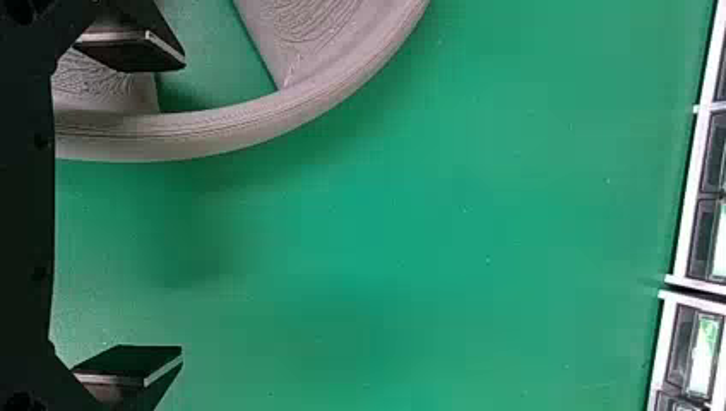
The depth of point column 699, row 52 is 34.1 centimetres.
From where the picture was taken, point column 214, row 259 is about 21.5 centimetres away.
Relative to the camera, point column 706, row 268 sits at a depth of 31.9 centimetres.
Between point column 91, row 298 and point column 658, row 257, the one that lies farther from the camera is point column 658, row 257.
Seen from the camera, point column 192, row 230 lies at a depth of 21.0 centimetres.
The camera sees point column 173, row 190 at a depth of 20.6 centimetres.
